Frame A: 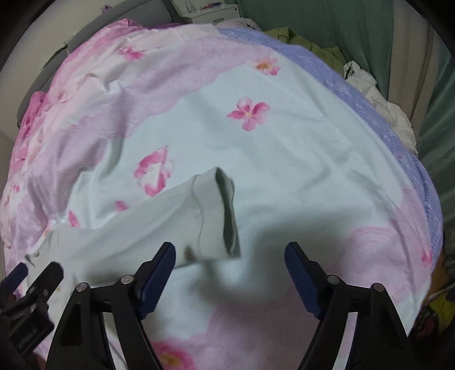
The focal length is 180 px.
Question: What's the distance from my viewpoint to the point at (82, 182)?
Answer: 20.2 centimeters

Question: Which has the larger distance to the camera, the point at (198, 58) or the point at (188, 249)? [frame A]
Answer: The point at (198, 58)

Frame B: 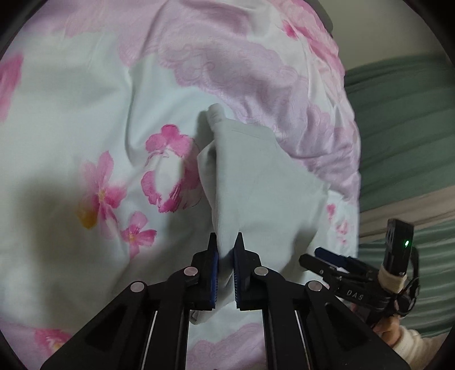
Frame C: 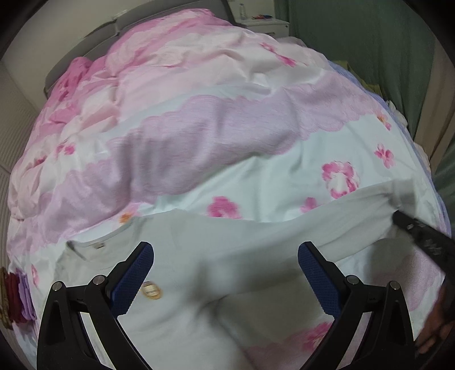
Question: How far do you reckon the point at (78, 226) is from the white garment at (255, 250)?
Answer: 34.3 centimeters

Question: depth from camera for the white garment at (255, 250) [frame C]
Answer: 21.0 centimeters

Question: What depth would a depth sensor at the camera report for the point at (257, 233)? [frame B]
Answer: 17.9 centimeters

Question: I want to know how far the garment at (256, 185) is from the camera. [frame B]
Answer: 17.5 centimeters

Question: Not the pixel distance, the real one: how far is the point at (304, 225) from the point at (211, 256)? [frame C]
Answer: 12.9 centimeters

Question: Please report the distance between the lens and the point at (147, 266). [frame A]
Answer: 8.1 centimeters

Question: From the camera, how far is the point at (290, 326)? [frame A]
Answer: 12.9 centimeters

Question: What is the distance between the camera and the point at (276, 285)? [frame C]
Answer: 19.1 centimeters

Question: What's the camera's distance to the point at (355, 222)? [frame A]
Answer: 13.1 centimeters

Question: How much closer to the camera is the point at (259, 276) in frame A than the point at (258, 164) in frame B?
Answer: 2.8 centimeters

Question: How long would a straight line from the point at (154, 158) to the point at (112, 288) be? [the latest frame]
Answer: 19.7 centimeters

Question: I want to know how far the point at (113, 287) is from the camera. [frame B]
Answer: 9.6 centimeters

